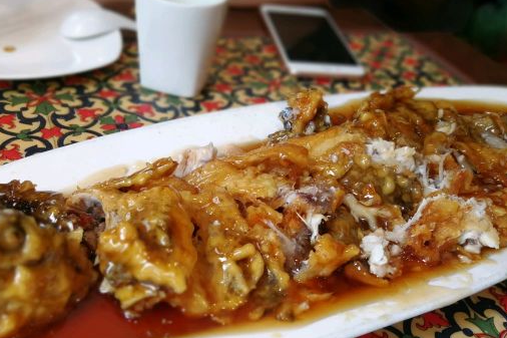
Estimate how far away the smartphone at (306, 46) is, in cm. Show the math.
Edge pixels: (260, 7), (364, 73)
Actual size parallel to the image plane ≈ 11.9 cm
Size in the image = √((364 - 260)² + (73 - 7)²) = 123 px
Focal length ≈ 550 px
Depth = focal length × actual size / size in the image = 550 × 11.9 / 123 = 53.2 cm
